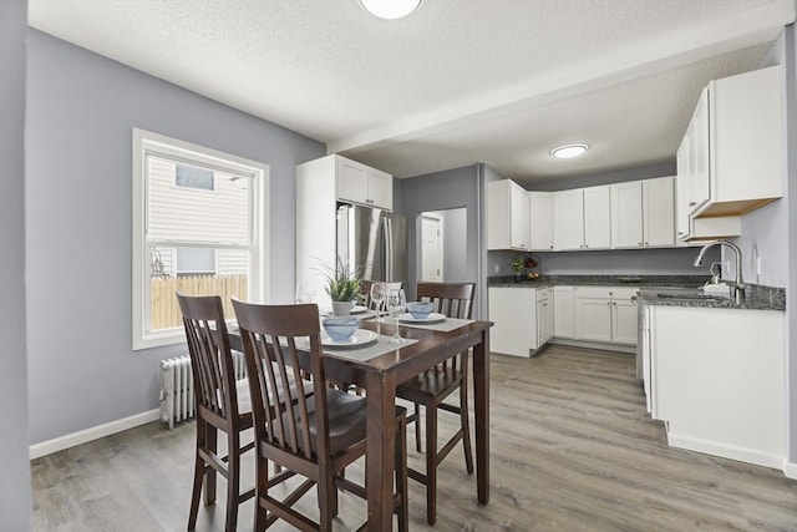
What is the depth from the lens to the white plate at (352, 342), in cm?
142.7
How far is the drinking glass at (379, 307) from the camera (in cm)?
172.7
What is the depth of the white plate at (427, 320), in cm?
193.4
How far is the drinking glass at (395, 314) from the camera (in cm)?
157.5
